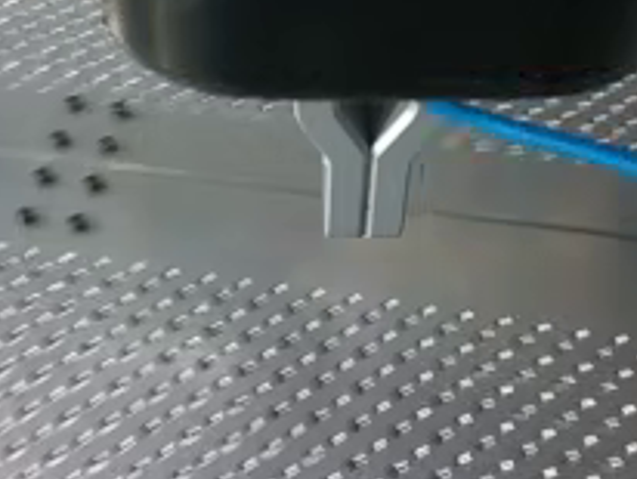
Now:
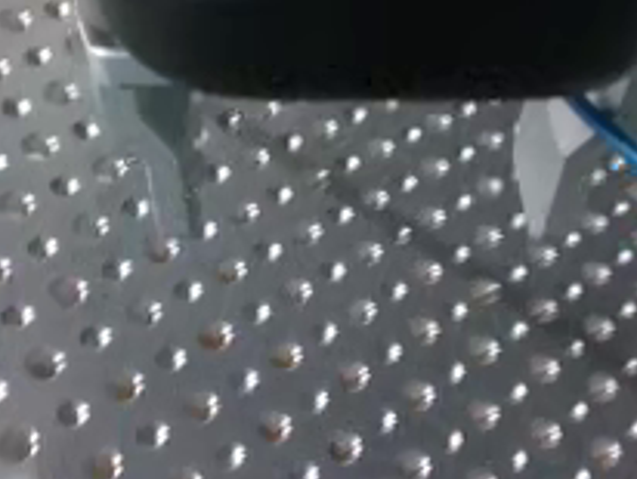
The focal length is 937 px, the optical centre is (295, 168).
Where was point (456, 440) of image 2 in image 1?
out of view
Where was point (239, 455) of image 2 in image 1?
out of view
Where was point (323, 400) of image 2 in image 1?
out of view
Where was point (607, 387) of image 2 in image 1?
out of view
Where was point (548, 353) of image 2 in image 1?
out of view
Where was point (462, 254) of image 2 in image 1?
out of view
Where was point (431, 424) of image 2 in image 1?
out of view
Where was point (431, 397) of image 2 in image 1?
out of view
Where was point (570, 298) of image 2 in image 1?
out of view
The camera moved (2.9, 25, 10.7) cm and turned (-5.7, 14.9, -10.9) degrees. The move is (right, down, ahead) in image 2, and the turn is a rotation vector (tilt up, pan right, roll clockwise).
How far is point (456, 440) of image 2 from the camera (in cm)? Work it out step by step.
Same point in image 1: out of view, so can't triangulate
Estimated depth ≈ 25.7 cm
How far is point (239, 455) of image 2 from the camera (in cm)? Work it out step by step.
Same point in image 1: out of view, so can't triangulate
Estimated depth ≈ 23.5 cm
